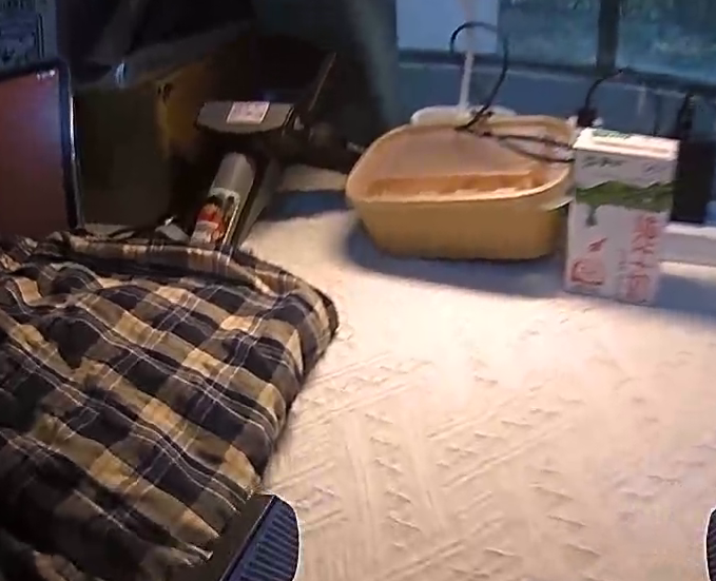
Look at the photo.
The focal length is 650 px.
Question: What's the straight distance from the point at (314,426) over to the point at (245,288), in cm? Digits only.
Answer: 10.5

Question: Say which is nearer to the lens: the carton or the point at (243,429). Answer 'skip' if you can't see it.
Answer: point at (243,429)

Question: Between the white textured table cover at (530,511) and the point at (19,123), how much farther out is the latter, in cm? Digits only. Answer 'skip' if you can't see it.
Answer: 19.8

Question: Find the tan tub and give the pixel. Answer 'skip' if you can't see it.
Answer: (457,206)

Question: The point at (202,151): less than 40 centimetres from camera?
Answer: nope

